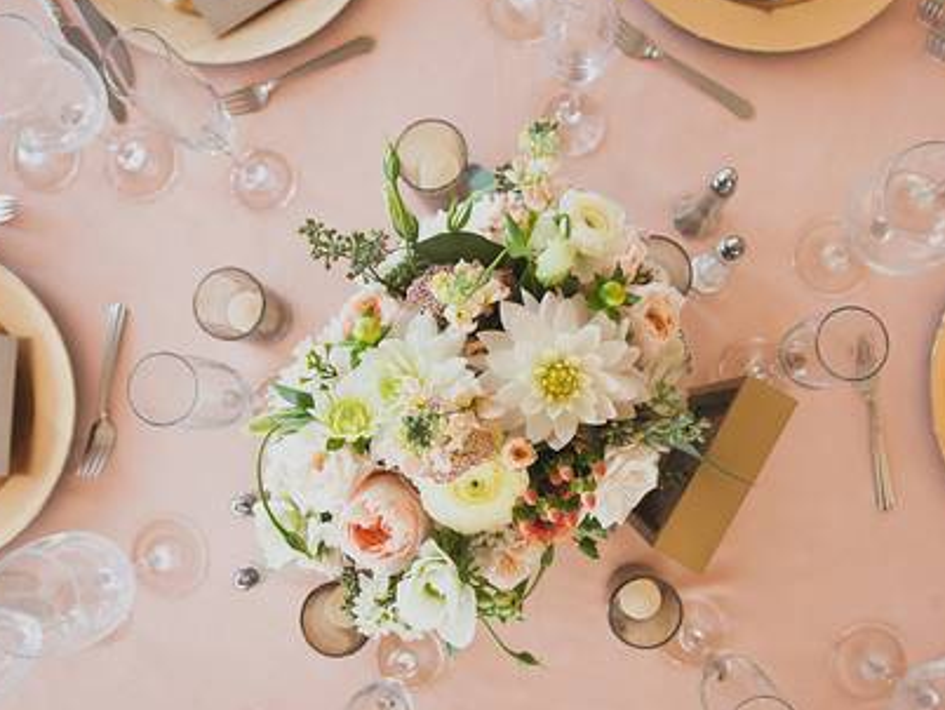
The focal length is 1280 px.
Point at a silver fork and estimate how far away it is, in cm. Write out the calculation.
Location: (104, 422)
Endpoints: (90, 478), (118, 302)
Apparent size = √((118 - 90)² + (478 - 302)²) = 178 px
Physical size ≈ 17.3 cm
Distance = focal length · physical size / apparent size = 1280 · 17.3 / 178 = 124.4 cm
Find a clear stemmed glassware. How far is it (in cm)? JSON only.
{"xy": [899, 219], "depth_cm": 118.9}
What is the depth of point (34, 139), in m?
1.245
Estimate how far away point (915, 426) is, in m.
1.205
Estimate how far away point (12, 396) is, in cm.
120.5
